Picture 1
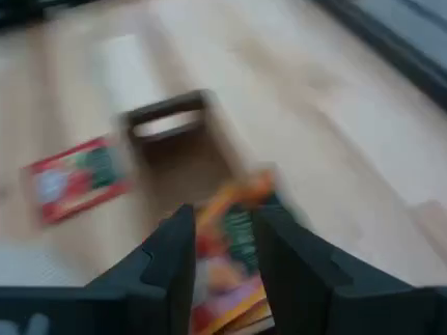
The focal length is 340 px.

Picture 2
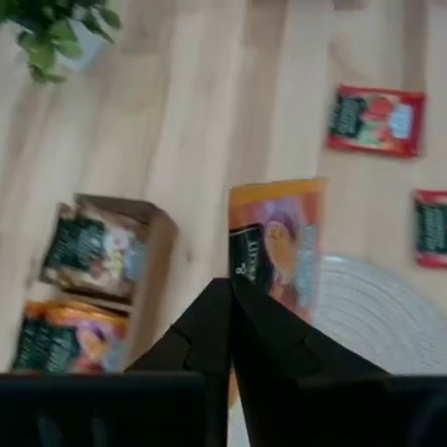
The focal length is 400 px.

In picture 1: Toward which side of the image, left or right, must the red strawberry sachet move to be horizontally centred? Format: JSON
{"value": "right"}
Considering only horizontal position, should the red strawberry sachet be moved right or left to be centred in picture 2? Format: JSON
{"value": "left"}
